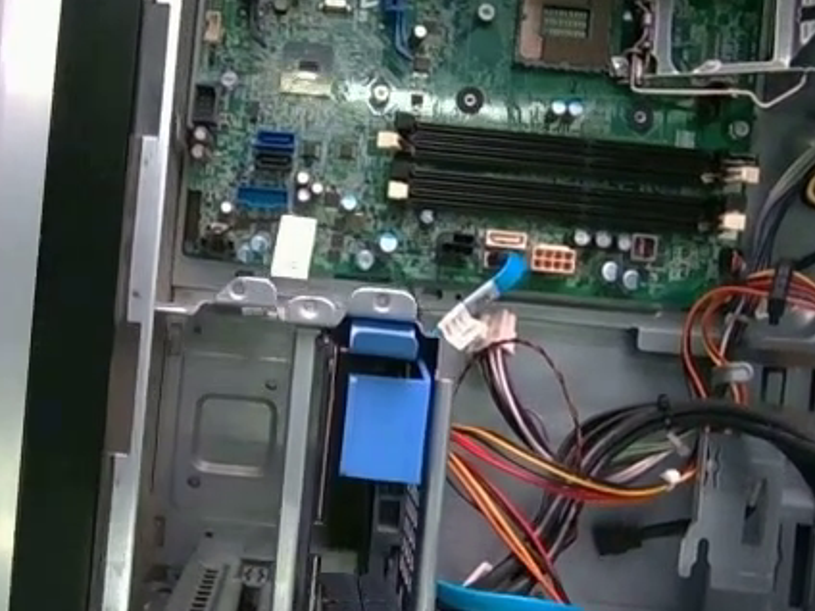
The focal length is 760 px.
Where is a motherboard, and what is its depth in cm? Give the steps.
Position in the image: (475, 52)
Opposite edges: (194, 67), (759, 77)
Size in the image = √((759 − 194)² + (77 − 67)²) = 565 px
Real size ≈ 24.2 cm
Distance = focal length × real size ÷ size in the image = 760 × 24.2 ÷ 565 = 32.6 cm
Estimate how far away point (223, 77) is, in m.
0.329
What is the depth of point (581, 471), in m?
0.291
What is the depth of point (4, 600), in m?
0.354
